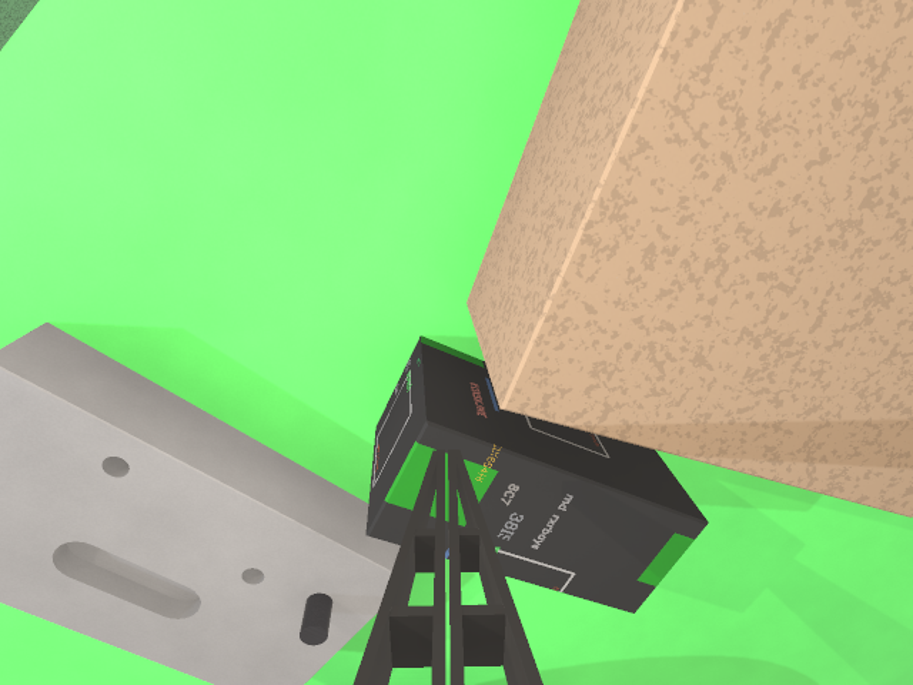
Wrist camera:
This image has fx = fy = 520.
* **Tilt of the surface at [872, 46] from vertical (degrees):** 90 degrees
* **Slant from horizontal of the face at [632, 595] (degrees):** 0 degrees
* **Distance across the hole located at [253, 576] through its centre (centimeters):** 0.8 centimeters
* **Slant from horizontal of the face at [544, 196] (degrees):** 90 degrees
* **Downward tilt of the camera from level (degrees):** 66 degrees
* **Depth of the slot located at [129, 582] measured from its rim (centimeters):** 0.9 centimeters
